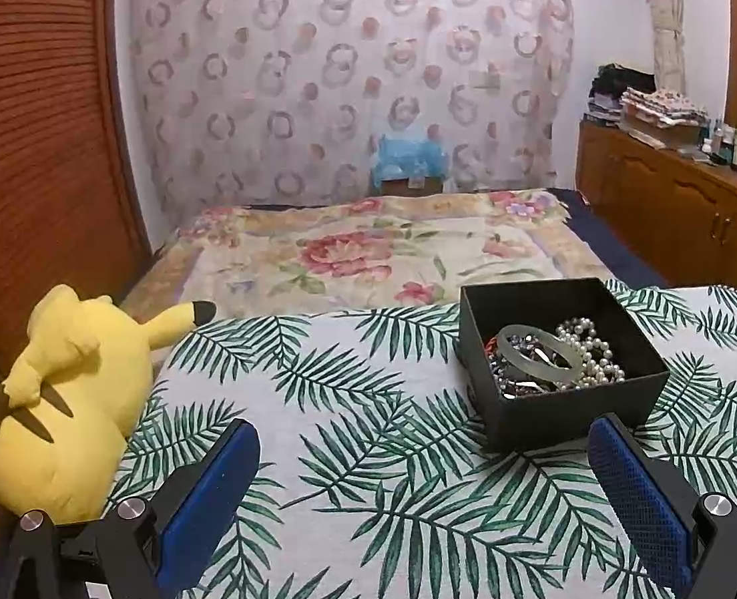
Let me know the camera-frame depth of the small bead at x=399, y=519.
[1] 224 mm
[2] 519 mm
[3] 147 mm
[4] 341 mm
1
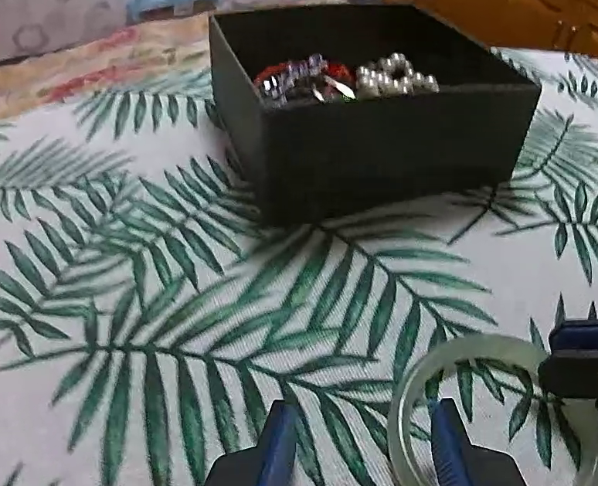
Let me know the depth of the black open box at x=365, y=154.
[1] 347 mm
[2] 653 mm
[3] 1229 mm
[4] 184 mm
4
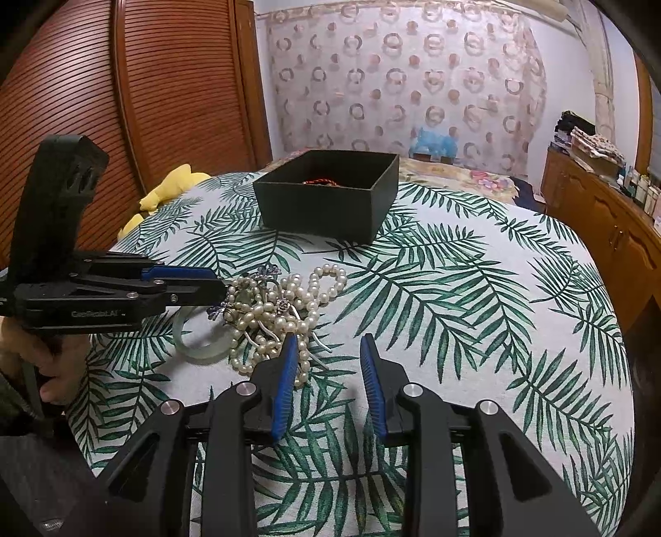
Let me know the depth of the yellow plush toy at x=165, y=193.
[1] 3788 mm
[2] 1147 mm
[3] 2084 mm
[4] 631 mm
4
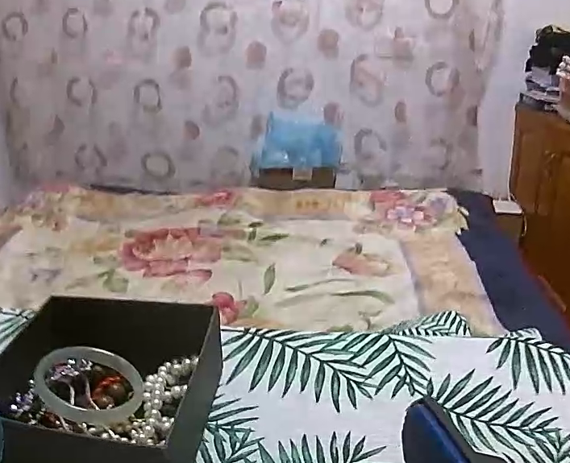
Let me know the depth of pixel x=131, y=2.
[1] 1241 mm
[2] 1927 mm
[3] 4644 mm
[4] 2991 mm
2
